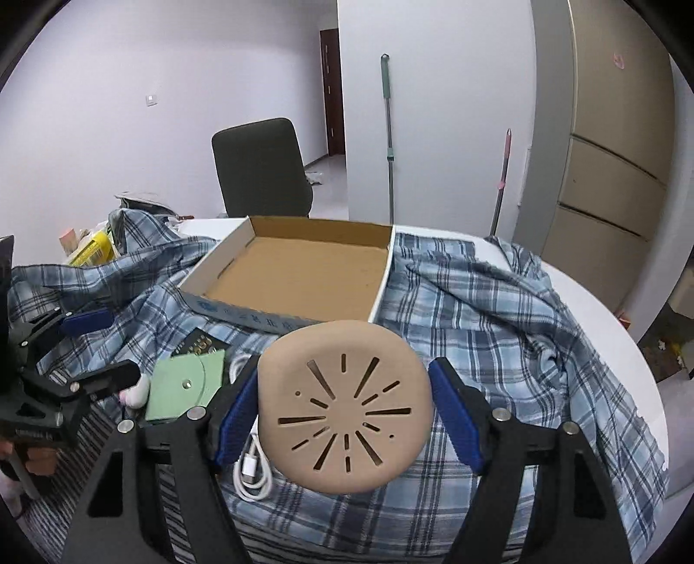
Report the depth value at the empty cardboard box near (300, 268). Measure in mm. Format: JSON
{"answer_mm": 364}
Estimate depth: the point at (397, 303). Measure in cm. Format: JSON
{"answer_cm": 31.1}
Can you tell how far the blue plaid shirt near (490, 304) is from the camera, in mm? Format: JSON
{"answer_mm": 271}
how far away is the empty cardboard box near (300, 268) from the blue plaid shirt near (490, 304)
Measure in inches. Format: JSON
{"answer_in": 9.8}
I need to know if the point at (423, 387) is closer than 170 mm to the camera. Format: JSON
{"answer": true}
